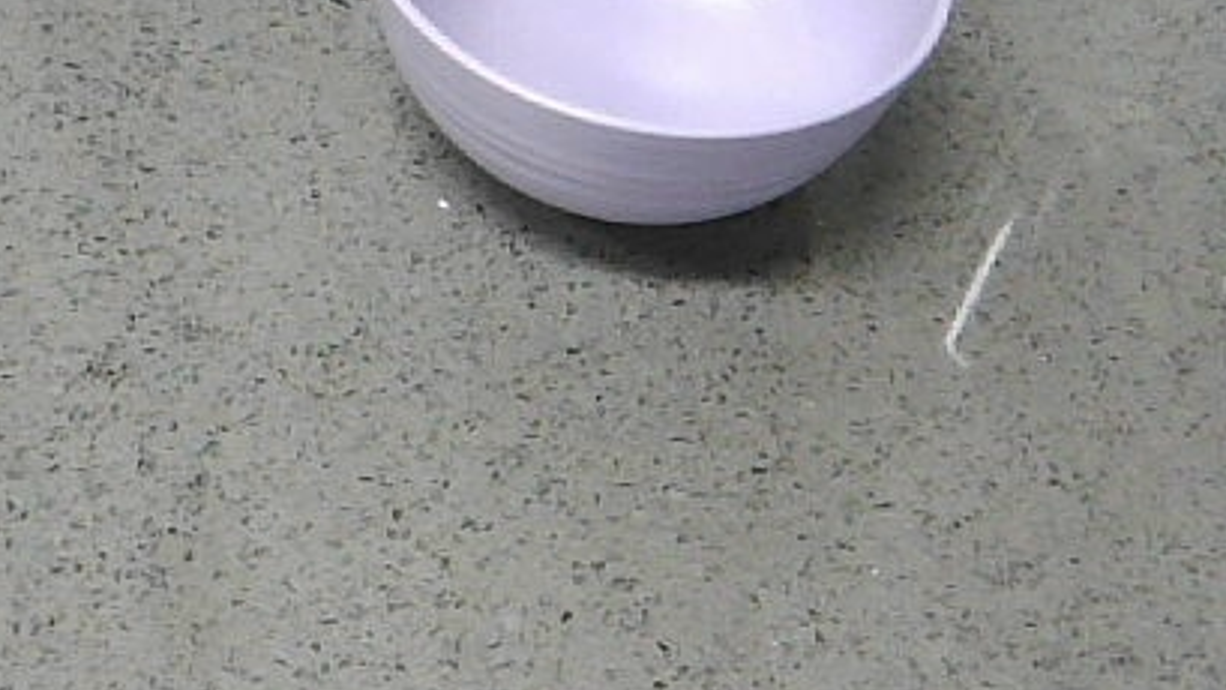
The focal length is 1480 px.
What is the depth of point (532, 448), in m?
0.325
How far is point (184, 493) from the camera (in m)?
0.310
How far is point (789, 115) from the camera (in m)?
0.368
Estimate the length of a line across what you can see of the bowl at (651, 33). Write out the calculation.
Actual size ≈ 12.0 cm
Edges: (385, 33), (939, 33)
Size in the image = 939 − 385 = 554 px
